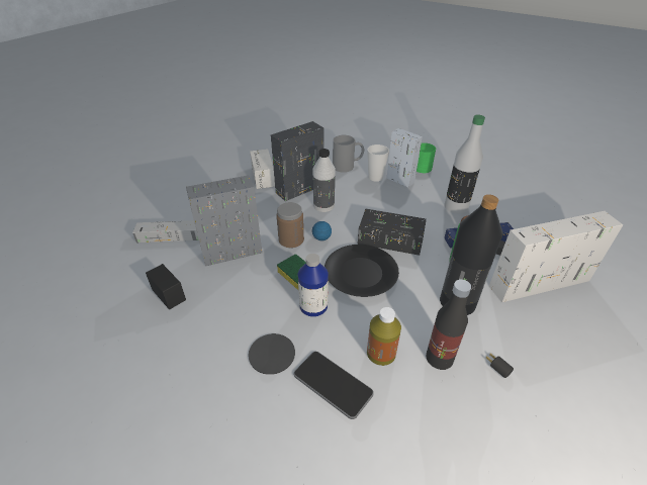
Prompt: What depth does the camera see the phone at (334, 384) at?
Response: Around 86.3 centimeters

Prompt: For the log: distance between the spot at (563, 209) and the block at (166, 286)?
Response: Around 120.0 centimeters

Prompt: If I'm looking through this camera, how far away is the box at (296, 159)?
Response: Around 129.4 centimeters

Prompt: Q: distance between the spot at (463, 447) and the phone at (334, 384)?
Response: Around 26.7 centimeters

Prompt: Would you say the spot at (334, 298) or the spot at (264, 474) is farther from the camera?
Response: The spot at (334, 298)

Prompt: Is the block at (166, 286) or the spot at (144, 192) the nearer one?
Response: The block at (166, 286)

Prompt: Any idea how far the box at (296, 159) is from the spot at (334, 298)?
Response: Around 47.9 centimeters

